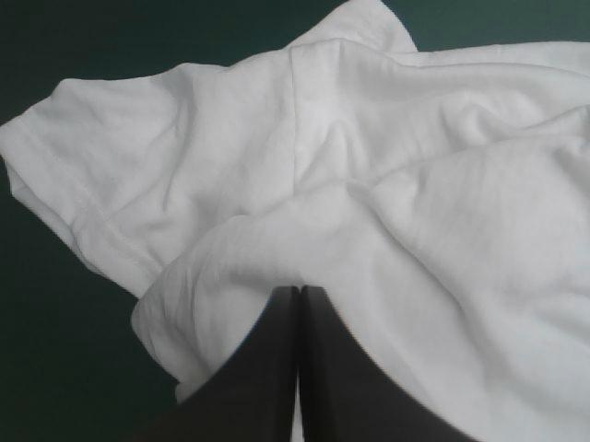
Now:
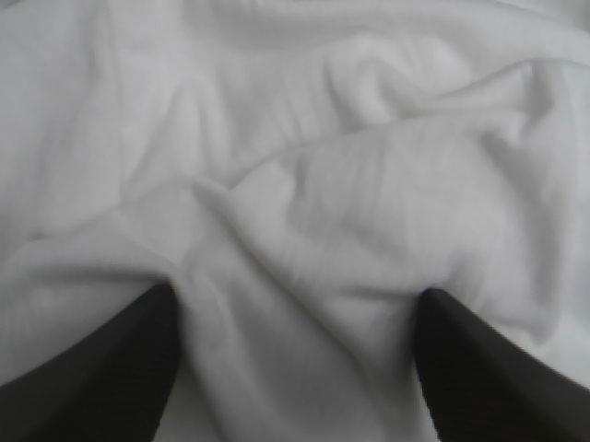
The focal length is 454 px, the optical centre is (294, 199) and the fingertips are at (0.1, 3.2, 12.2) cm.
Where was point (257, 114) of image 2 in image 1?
[389, 139]
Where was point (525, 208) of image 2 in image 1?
[588, 204]
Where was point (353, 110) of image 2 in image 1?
[460, 137]
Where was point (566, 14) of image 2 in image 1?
out of view
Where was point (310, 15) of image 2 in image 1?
[430, 77]
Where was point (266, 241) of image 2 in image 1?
[398, 221]
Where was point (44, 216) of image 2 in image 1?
[244, 200]
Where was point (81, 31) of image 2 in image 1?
[274, 86]
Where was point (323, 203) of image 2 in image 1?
[440, 196]
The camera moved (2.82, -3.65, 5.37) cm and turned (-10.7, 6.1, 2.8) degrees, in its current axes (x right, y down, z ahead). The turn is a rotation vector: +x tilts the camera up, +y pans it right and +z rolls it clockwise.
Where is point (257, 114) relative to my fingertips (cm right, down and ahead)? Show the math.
Same point in image 1: (389, 139)
Lens distortion: small
With the camera's turn undone = (389, 139) rotated by (10.7, -6.1, -2.8) degrees = (337, 48)
Disparity in x = 337 - 257 = 80 px
Pixels from centre = 337 - 294 = 43 px
Depth = (focal length * move right - pixels from centre * move ahead) / disparity = (454 * 2.82 - 43 * 5.37) / 80 = (1280.28 - 230.91) / 80 = 1049.37 / 80 = 13.1 cm
Right of the camera = (x - centre x) * depth / focal length = (257 - 294) * 13.1 / 454 = -1.1 cm
Down from the camera = (y - centre y) * depth / focal length = (114 - 199) * 13.1 / 454 = -2.5 cm
From the fingertips = (right, down, depth) - fingertips = (-1.1, -2.5, 13.1) - (0.1, 3.2, 12.2) = (-1.2, -5.7, 0.9) cm
Between the fingers? no
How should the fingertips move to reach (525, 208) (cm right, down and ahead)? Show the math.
Same point in image 1: (588, 204)
Lens distortion: small
With the camera's turn undone = (588, 204) rotated by (10.7, -6.1, -2.8) degrees = (526, 108)
Disparity in y = 108 - 208 = -100 px
Pixels from centre = 108 - 199 = -91 px
Depth = (focal length * move down - pixels from centre * move ahead) / disparity = (454 * (-3.65) - (-91) * 5.37) / (-100) = (-1657.1 - (-488.67)) / (-100) = -1168.43 / (-100) = 11.7 cm
Right of the camera = (x - centre x) * depth / focal length = (525 - 294) * 11.7 / 454 = 6.0 cm
Down from the camera = (y - centre y) * depth / focal length = (208 - 199) * 11.7 / 454 = 0.2 cm
From the fingertips = (right, down, depth) - fingertips = (6.0, 0.2, 11.7) - (0.1, 3.2, 12.2) = (5.9, -3.0, -0.5) cm
Between the fingers? no
